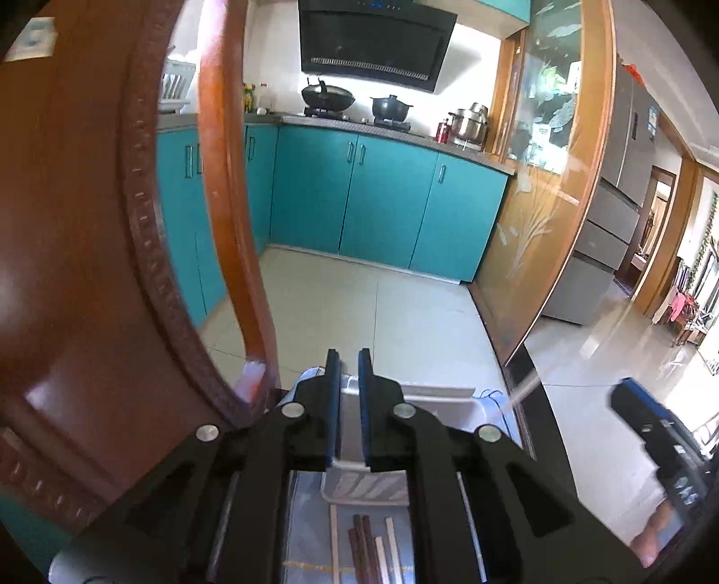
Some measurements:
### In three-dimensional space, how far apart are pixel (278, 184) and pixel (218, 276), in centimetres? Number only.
68.3

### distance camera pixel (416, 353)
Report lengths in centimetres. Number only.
113.2

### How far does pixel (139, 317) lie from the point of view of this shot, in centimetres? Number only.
12.3

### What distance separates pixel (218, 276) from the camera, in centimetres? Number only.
105.6

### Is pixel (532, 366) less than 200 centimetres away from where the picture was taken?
yes

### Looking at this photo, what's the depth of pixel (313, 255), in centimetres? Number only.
168.6

